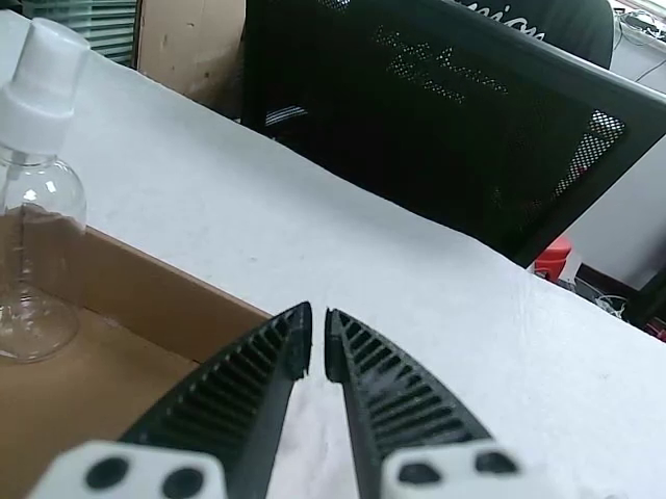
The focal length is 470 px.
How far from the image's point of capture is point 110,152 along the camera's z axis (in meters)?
0.354

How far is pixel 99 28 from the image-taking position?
0.844 m

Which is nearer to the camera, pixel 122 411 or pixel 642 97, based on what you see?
pixel 122 411

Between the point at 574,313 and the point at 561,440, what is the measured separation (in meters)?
0.143

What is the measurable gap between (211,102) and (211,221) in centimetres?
83.5

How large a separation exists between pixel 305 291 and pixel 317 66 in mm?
301

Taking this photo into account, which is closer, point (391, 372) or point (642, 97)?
point (391, 372)

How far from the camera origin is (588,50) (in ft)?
1.952

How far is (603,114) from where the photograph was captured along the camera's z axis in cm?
38.3

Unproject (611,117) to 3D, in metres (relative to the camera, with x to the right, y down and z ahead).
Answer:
(0.216, -0.107, 0.380)

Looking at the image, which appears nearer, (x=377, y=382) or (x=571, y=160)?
(x=377, y=382)

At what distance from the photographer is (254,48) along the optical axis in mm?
542

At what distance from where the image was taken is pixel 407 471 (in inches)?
2.87

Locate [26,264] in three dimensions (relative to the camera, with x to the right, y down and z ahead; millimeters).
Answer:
(-126, 6, 187)

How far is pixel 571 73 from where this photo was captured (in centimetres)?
35.6

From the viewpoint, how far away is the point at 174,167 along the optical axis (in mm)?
366

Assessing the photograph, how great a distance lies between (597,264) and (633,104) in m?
1.188
